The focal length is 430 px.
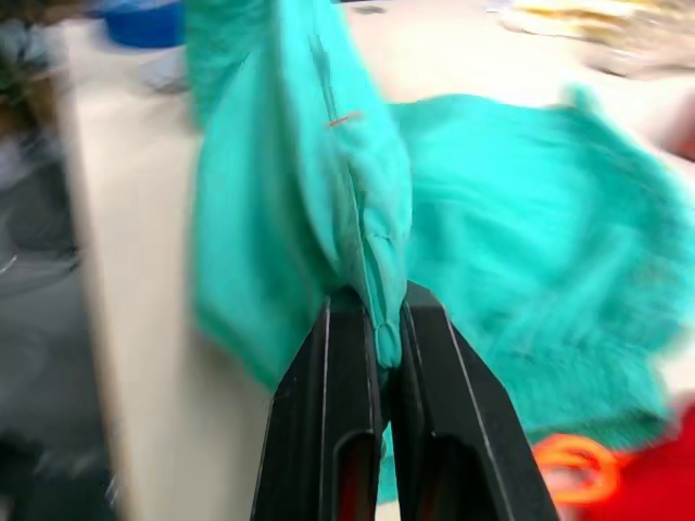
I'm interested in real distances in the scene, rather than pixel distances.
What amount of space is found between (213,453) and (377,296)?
4.92 inches

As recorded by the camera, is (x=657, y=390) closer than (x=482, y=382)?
No

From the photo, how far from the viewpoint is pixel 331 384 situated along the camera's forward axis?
6.2 cm

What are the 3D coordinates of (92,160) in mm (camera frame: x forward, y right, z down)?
(330, -199, -76)

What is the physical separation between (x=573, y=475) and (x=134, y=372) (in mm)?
180

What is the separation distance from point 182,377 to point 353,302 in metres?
0.14

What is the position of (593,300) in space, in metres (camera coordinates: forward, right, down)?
(0.189, 0.110, 0.019)

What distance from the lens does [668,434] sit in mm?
152

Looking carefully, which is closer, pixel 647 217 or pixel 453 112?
pixel 647 217

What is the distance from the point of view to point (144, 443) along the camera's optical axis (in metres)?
0.17

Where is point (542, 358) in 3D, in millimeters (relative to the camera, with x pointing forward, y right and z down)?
(168, 77, 40)

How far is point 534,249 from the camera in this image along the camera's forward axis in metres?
0.22

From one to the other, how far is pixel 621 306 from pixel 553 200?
0.302 ft

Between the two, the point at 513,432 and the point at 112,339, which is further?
the point at 112,339

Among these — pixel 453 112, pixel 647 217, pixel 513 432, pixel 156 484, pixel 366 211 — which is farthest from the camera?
pixel 453 112

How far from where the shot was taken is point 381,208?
0.09 metres

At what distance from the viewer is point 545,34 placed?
0.65 metres

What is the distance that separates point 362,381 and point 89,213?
280 mm

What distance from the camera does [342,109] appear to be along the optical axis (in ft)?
0.40

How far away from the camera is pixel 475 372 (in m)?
0.07

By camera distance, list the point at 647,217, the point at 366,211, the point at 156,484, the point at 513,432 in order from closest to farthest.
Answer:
the point at 513,432
the point at 366,211
the point at 156,484
the point at 647,217

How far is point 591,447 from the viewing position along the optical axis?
0.15m

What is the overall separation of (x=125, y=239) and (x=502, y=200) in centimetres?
22.7
